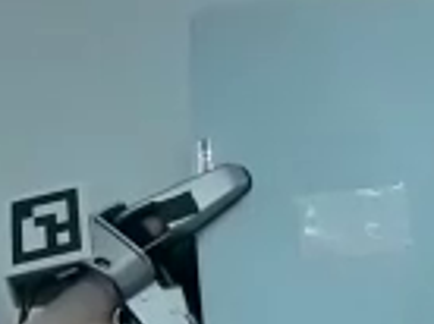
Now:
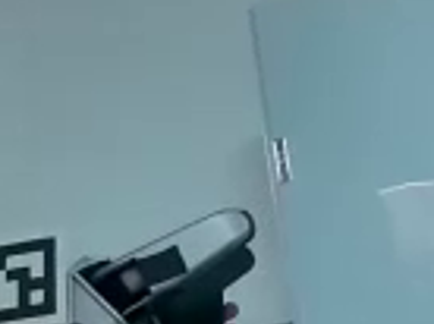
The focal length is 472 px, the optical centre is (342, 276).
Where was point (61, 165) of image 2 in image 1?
[8, 169]
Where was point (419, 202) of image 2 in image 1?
[335, 217]
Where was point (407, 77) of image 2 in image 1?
[329, 95]
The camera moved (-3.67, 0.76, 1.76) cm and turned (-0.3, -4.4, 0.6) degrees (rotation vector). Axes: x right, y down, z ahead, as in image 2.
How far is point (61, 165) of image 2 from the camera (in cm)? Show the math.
Same point in image 1: (8, 169)
Lens distortion: too large to triangulate
Estimated depth ≈ 66.1 cm
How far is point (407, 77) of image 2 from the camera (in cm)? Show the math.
Same point in image 1: (329, 95)
Lens distortion: too large to triangulate
Estimated depth ≈ 37.5 cm
